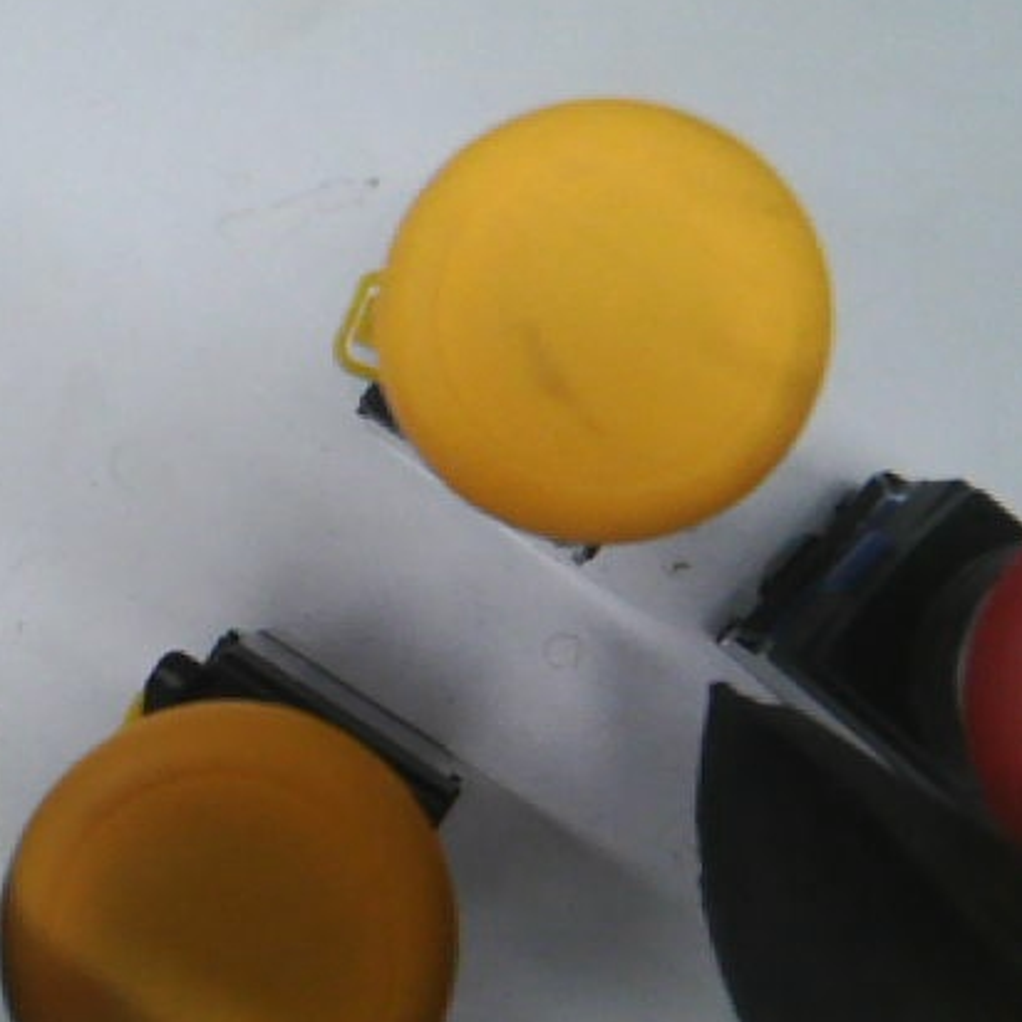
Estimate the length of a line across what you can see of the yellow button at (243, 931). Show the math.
Real span: about 3.8 cm
Edges: (3, 931), (455, 931)
Apparent span = 455 - 3 = 452 px
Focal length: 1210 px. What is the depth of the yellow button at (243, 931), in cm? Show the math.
Depth = focal length * real span / apparent span = 1210 * 3.8 / 452 = 10.2 cm
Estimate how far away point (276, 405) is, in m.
0.180
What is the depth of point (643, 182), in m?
0.103
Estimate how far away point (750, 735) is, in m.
0.110
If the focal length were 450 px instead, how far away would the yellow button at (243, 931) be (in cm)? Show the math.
Depth = focal length * real span / apparent span = 450 * 3.8 / 452 = 3.8 cm
